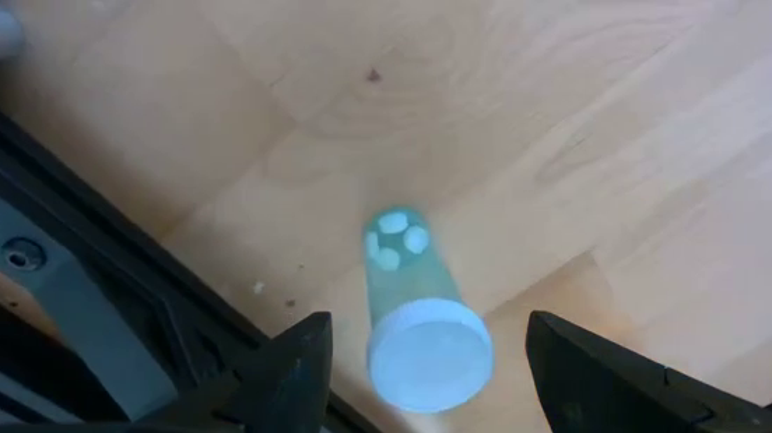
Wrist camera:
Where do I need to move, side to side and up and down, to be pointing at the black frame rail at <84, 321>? 3 in to the left, then 0 in up
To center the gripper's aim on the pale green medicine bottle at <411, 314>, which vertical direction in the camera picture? Up
